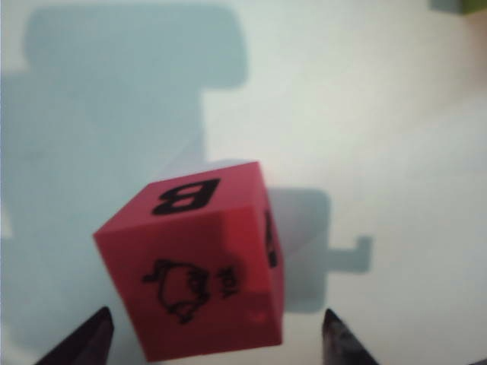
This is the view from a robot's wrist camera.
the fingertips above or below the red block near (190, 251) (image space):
Below.
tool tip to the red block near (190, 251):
2 cm.
